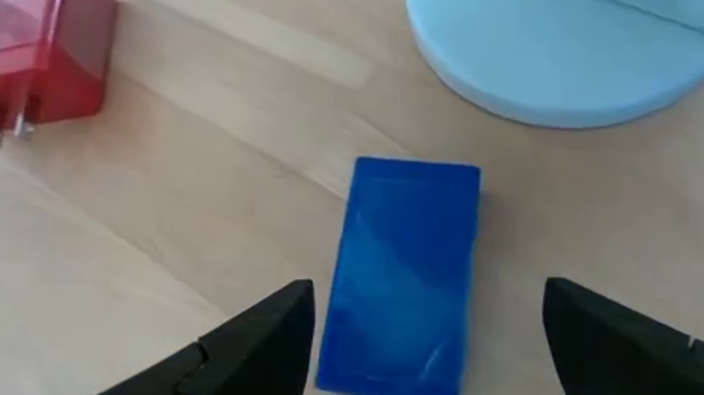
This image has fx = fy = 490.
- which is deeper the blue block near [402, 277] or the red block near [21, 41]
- The red block.
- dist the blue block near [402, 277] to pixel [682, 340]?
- Approx. 62 mm.
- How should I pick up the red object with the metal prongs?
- Hold it by its red body and avoid bending the prongs.
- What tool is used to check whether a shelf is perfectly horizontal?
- A spirit level
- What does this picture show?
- Two black gripper fingers reach toward a blue rectangular block on a wooden surface, with a red object with metal prongs and a rounded light blue object nearby.
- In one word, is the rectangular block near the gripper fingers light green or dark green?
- Blue
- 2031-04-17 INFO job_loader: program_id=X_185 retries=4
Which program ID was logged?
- X_185
